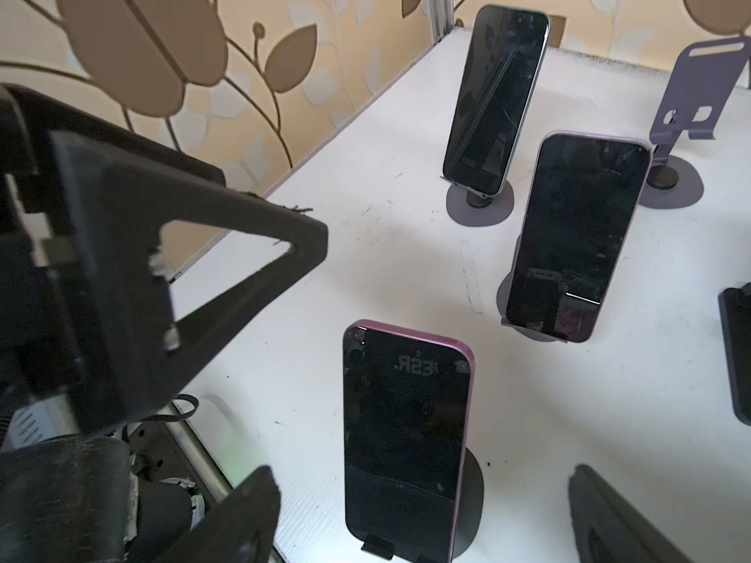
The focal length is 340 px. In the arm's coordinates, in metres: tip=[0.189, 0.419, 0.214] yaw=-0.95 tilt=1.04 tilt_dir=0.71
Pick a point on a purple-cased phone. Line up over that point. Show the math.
Purple-cased phone: at (405, 442)
Where the gripper would land: (452, 501)
Gap right in the picture ~ -0.023 m
Gap up in the picture ~ 0.026 m
Picture right, in the arm's axes = (cos(yaw), sin(yaw)) = (cos(-0.95), sin(-0.95)) = (0.582, -0.813)
Picture up, in the arm's axes = (-sin(yaw), cos(yaw)) = (0.813, 0.582)
Move = gap right * picture right + gap up * picture up = -0.023 * (0.582, -0.813) + 0.026 * (0.813, 0.582) = (0.008, 0.034) m
New position = tip + move = (0.189, 0.419) + (0.008, 0.034) = (0.197, 0.453) m
Length of the move = sqrt(0.008**2 + 0.034**2) = 0.035 m
Lined up already (within 0.02 m)? 0.035 >= 0.02, so no
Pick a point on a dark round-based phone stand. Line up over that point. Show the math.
Dark round-based phone stand: at (472, 500)
Where the gripper would land: (452, 501)
Gap right in the picture ~ 0.009 m
Gap up in the picture ~ 0.004 m
Picture right, in the arm's axes = (cos(yaw), sin(yaw)) = (cos(-0.95), sin(-0.95)) = (0.582, -0.813)
Picture up, in the arm's axes = (-sin(yaw), cos(yaw)) = (0.813, 0.582)
Move = gap right * picture right + gap up * picture up = 0.009 * (0.582, -0.813) + 0.004 * (0.813, 0.582) = (0.008, -0.005) m
New position = tip + move = (0.189, 0.419) + (0.008, -0.005) = (0.197, 0.414) m
Length of the move = sqrt(0.008**2 + (-0.005)**2) = 0.009 m
Lined up already (within 0.02 m)? 0.009 < 0.02, so yes
